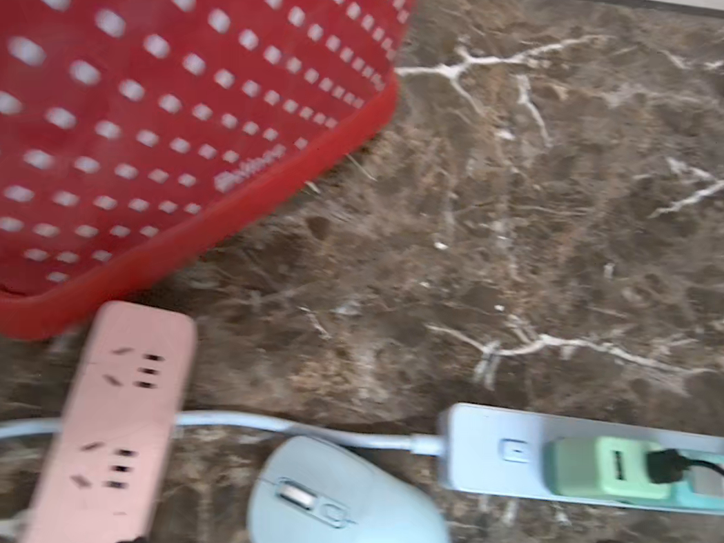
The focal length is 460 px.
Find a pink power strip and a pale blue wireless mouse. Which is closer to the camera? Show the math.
Pink power strip: at (94, 499), depth: about 19.9 cm
Pale blue wireless mouse: at (342, 524), depth: about 22.0 cm
Depths: 19.9 < 22.0
Answer: pink power strip
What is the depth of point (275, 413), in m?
0.263
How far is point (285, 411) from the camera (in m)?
0.265
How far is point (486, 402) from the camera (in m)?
0.296
